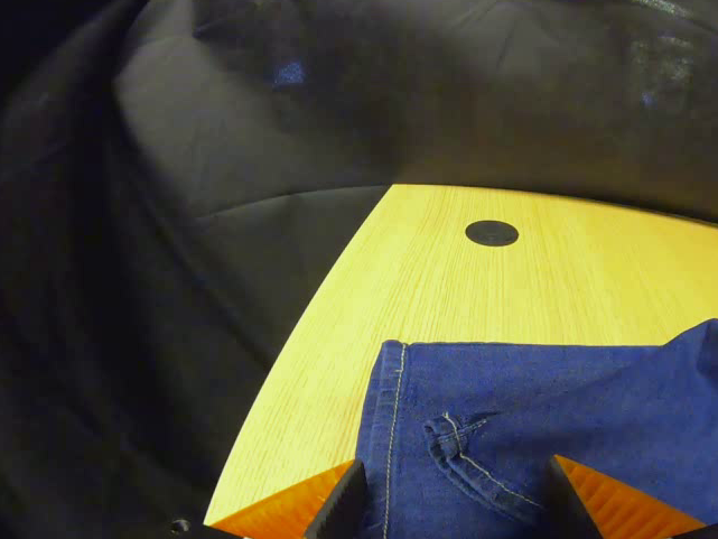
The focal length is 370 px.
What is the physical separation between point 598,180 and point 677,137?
0.13 m

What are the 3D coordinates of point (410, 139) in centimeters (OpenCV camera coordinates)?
(5.6, -19.2, 43.5)

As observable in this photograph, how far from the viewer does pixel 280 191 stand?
20.11 inches

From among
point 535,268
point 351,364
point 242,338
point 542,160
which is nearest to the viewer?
point 351,364

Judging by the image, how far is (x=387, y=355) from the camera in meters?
0.21

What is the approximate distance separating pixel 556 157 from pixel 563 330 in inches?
11.07

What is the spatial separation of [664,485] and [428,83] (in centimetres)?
47.1

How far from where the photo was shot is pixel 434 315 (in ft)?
0.83

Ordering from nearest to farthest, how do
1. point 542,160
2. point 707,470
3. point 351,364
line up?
point 707,470 < point 351,364 < point 542,160

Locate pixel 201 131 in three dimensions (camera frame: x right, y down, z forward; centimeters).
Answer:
(-23.9, -22.7, 44.8)

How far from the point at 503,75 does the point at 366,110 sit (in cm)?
17.2

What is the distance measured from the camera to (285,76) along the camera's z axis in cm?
40.7

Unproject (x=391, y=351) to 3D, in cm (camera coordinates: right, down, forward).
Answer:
(1.9, 5.7, 21.5)

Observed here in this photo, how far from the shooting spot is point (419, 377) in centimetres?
19.3

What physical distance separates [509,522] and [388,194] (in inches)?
17.19

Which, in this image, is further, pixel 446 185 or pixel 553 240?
pixel 446 185

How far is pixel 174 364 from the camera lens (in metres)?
0.55

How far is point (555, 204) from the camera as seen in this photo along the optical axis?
39.6cm

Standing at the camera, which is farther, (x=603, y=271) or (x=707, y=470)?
(x=603, y=271)

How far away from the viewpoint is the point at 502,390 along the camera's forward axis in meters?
0.17

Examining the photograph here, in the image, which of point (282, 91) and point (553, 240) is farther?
point (282, 91)

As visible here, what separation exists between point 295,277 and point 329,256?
0.07 m

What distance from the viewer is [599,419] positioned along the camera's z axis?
13.4 cm
